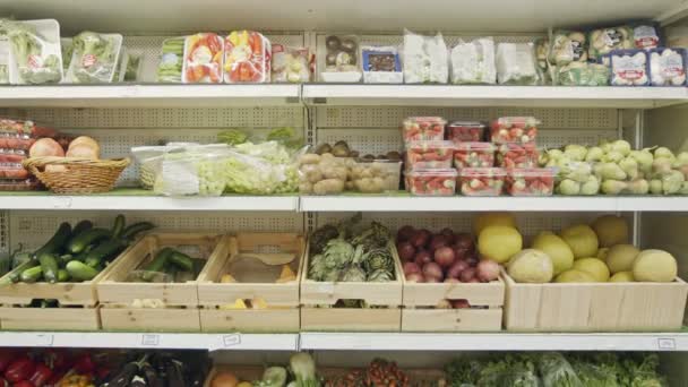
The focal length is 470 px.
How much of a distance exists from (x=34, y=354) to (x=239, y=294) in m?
1.13

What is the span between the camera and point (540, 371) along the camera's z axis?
6.36 ft

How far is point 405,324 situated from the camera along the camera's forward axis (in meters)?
1.71

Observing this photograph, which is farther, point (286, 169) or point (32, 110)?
point (32, 110)

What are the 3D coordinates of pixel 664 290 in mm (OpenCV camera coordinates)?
(1164, 351, 1691)

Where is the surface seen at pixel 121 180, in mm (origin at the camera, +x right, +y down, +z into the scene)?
(-1034, -61, 2168)

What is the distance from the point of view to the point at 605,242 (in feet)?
6.72

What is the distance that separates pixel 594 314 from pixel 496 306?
1.20 ft

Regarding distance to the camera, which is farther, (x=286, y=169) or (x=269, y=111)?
(x=269, y=111)

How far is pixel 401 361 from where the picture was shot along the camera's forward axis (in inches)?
90.8

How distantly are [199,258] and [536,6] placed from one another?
1799 mm

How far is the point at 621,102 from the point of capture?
1.97 metres

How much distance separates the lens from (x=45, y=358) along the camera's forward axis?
6.89 ft

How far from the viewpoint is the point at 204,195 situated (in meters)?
1.69

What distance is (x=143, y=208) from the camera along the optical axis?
171cm

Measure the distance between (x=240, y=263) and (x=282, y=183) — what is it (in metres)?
0.54

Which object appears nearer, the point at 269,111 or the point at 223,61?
the point at 223,61

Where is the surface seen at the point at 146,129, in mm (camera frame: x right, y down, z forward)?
(-929, -301, 2193)

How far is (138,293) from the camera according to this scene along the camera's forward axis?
67.0 inches

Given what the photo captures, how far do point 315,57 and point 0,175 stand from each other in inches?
52.7

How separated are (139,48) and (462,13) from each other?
1.46m
